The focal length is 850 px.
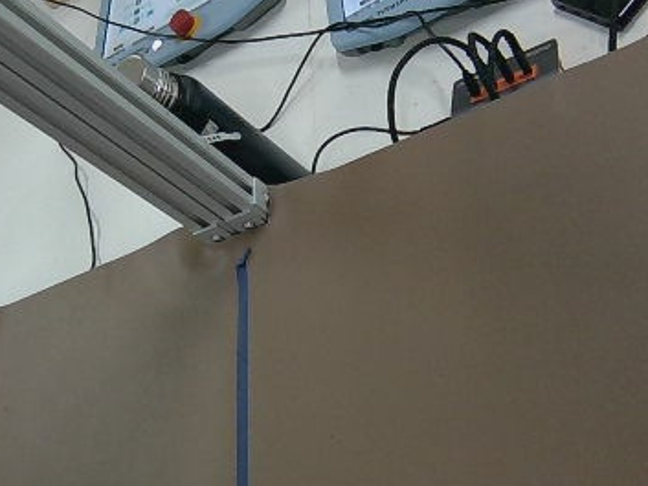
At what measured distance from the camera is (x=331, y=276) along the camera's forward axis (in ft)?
2.030

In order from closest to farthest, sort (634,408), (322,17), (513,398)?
(634,408) → (513,398) → (322,17)

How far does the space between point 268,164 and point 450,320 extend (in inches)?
10.30

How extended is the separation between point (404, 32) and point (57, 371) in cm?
44.6

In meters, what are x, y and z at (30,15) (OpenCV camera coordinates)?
(-0.176, -0.137, 0.502)

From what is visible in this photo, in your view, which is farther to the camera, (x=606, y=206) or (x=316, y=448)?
(x=316, y=448)

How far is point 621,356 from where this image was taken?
0.481 meters

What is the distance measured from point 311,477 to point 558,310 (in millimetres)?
192

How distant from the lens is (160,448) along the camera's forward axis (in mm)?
640

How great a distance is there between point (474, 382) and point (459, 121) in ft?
0.635

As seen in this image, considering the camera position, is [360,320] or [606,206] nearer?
[606,206]

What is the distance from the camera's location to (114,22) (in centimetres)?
106.5

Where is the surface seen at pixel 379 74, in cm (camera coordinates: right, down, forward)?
(5.3, -16.4, 83.2)

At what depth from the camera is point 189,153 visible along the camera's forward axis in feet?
1.980

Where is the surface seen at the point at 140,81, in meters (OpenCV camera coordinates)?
(-0.141, -0.124, 0.645)

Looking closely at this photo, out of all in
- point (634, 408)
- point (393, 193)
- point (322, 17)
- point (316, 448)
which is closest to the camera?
point (634, 408)

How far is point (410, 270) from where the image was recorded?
1.915 ft

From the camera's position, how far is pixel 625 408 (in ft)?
1.535

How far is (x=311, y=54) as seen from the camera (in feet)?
2.958

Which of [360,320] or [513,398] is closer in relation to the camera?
[513,398]

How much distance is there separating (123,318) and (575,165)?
395mm

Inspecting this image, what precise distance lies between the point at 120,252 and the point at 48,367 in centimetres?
21.2

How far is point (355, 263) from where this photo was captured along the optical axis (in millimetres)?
612
